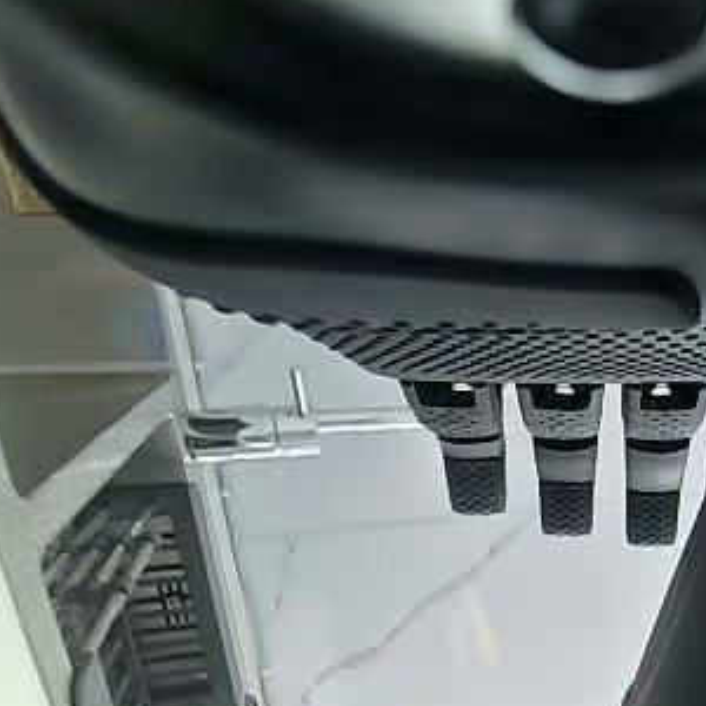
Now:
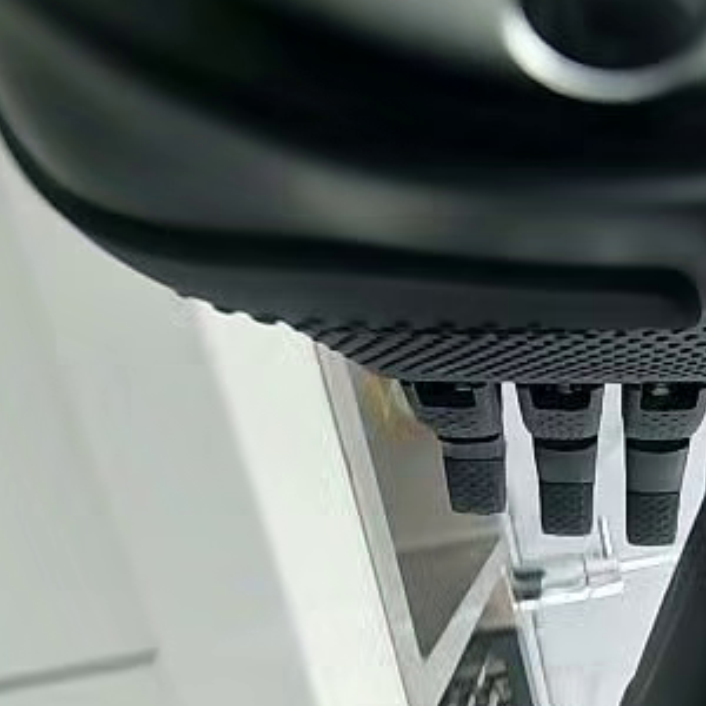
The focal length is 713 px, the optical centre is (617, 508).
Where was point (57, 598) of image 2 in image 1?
out of view
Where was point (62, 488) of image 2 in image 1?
out of view
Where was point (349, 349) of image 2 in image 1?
on the gripper
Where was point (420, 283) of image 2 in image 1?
on the gripper
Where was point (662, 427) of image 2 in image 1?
on the gripper
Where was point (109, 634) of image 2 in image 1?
out of view
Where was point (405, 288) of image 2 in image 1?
on the gripper
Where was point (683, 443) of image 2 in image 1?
on the gripper
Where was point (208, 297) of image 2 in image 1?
on the gripper
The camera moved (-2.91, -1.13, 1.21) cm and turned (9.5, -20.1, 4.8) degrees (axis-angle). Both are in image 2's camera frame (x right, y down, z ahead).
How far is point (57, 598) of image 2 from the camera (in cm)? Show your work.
Same point in image 1: out of view, so can't triangulate
Depth by eye: about 25.4 cm
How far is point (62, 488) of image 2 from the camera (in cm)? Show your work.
Same point in image 1: out of view, so can't triangulate
Depth by eye: about 24.6 cm
